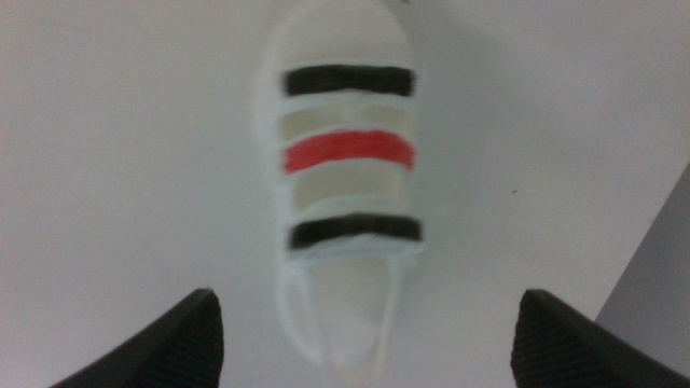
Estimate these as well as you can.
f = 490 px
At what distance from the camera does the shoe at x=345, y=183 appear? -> Looks like 14.3 centimeters.
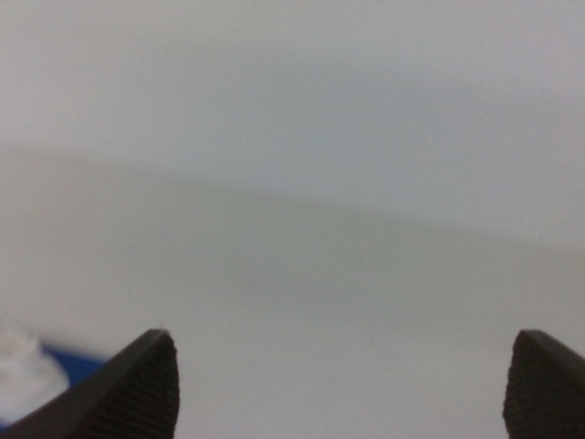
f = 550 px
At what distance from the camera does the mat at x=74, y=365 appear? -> Looks like 44.3 centimeters.
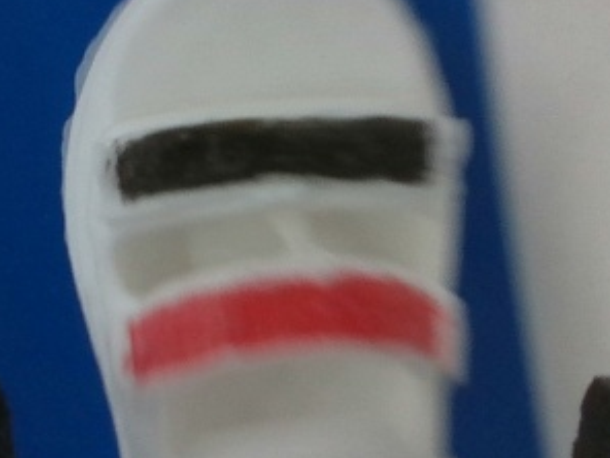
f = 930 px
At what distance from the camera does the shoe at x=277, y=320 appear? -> Looks like 11.6 centimeters.
